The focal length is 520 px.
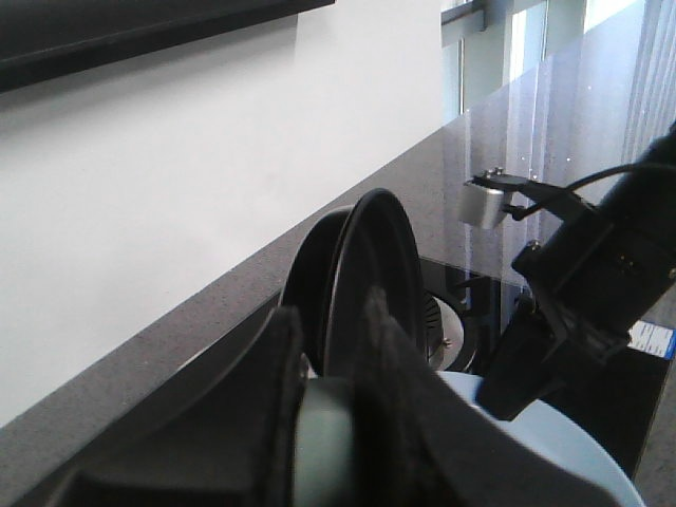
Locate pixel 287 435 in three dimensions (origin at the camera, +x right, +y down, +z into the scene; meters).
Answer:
(-0.008, 0.033, 0.084)

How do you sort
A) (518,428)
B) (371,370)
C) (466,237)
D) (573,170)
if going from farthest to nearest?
(573,170) → (466,237) → (518,428) → (371,370)

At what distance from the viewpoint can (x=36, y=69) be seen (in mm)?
410

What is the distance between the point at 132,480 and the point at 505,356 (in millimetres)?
300

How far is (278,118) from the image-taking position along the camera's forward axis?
0.698 meters

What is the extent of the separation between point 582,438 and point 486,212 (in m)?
0.158

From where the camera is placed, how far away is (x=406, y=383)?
8.4 centimetres

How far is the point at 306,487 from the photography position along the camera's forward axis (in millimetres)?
89

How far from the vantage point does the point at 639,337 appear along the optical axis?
1.670ft

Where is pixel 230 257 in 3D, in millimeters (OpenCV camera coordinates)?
(-145, 36, 693)

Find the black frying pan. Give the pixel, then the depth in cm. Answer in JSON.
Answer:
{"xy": [365, 264], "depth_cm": 29.7}

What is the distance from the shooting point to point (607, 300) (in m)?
0.281

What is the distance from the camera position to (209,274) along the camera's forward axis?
0.673 m

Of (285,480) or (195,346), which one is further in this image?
(195,346)

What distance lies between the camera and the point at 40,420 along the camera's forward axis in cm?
53.4

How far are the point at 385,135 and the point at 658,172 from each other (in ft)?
2.146

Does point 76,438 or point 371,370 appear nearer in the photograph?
point 371,370

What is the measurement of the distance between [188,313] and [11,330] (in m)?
0.206
